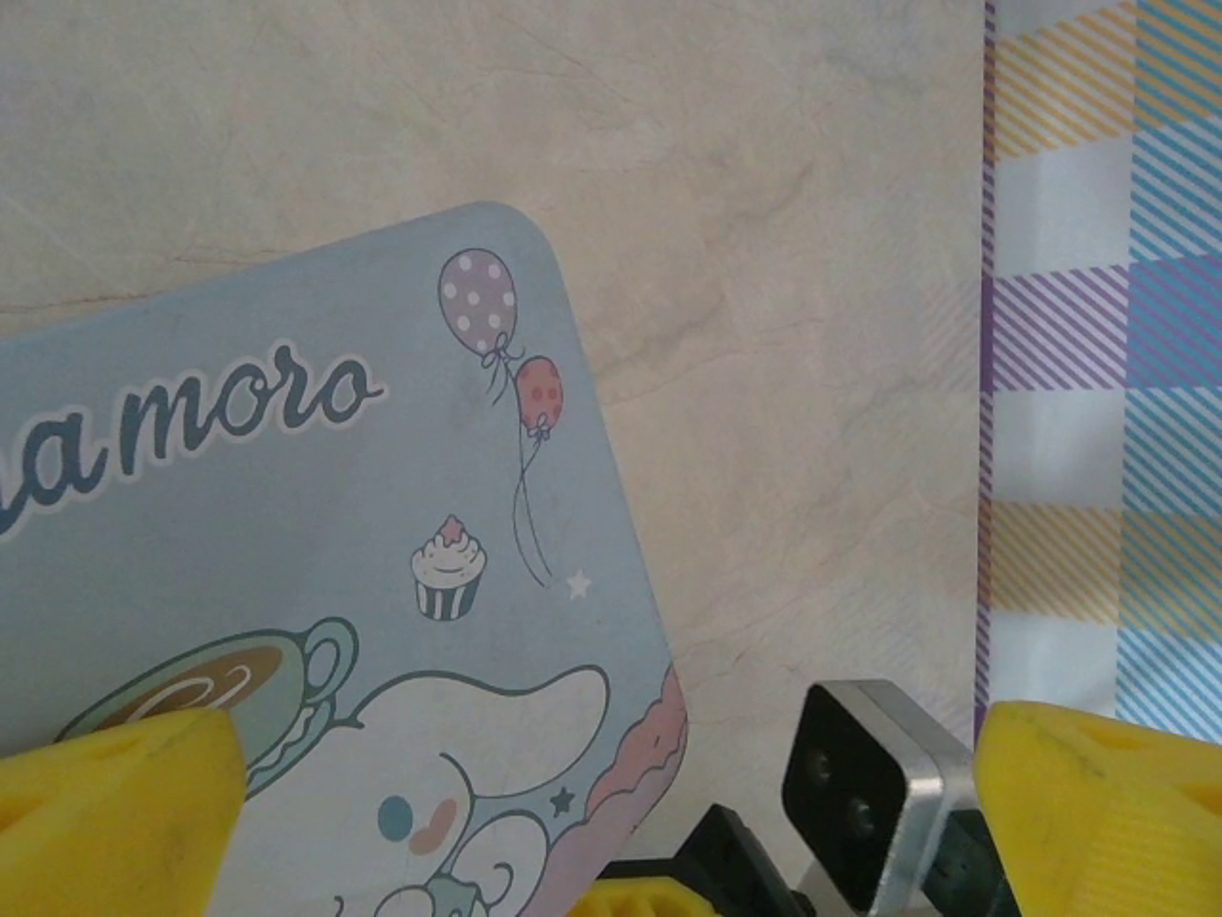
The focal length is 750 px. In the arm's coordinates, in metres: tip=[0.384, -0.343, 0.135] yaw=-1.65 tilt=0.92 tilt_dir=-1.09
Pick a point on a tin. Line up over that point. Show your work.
Tin: at (289, 575)
Where the gripper would land: (428, 681)
Error right in the picture ≈ -0.022 m
Error up in the picture ≈ 0.019 m
Picture right, in the arm's axes = (cos(yaw), sin(yaw)) = (cos(-1.65), sin(-1.65)) = (-0.079, -0.997)
Picture up, in the arm's axes = (-sin(yaw), cos(yaw)) = (0.997, -0.079)
Move = error right × picture right + error up × picture up = -0.022 × (-0.079, -0.997) + 0.019 × (0.997, -0.079) = (0.021, 0.020) m
Goal = tip + move = (0.384, -0.343) + (0.021, 0.020) = (0.405, -0.323) m
Length of the move = √(0.021² + 0.020²) = 0.029 m
Lined up already (within 0.02 m)? 0.029 ≥ 0.02, so no
